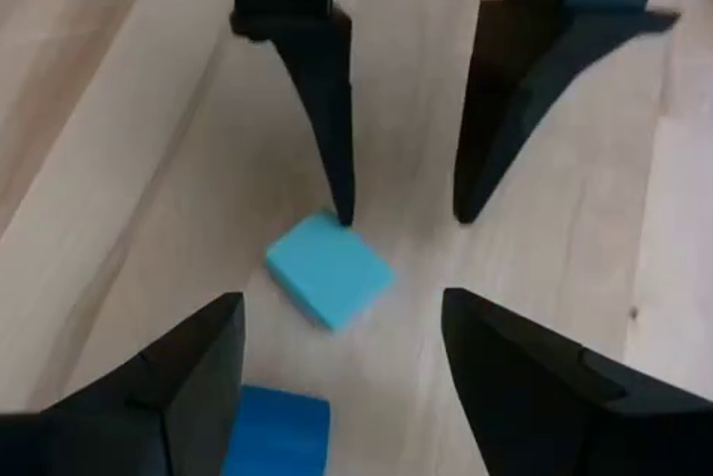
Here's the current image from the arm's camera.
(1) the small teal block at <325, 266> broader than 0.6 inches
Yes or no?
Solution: Yes
